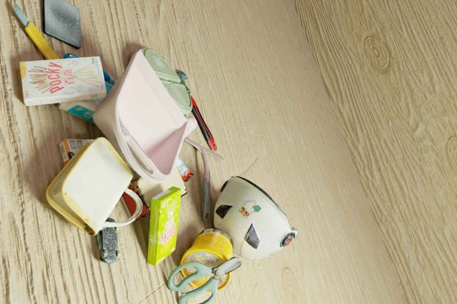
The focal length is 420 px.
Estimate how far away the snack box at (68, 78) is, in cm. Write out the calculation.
Opposite edges: (21, 84), (103, 76)
Real size ≈ 16.2 cm
Size in pixels = √((103 - 21)² + (84 - 76)²) = 82 px
Depth = focal length × real size / size in pixels = 420 × 16.2 / 82 = 83.0 cm
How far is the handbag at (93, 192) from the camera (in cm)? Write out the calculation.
Opposite edges: (75, 152), (129, 223)
Real size ≈ 17.1 cm
Size in pixels = √((129 - 75)² + (223 - 152)²) = 89 px
Depth = focal length × real size / size in pixels = 420 × 17.1 / 89 = 80.7 cm
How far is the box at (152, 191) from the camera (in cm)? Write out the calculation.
Opposite edges: (126, 205), (182, 176)
Real size ≈ 14.3 cm
Size in pixels = √((182 - 126)² + (205 - 176)²) = 63 px
Depth = focal length × real size / size in pixels = 420 × 14.3 / 63 = 95.3 cm
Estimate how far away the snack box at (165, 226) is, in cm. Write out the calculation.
Opposite edges: (166, 190), (160, 262)
Real size ≈ 15.7 cm
Size in pixels = √((166 - 160)² + (262 - 190)²) = 72 px
Depth = focal length × real size / size in pixels = 420 × 15.7 / 72 = 91.6 cm
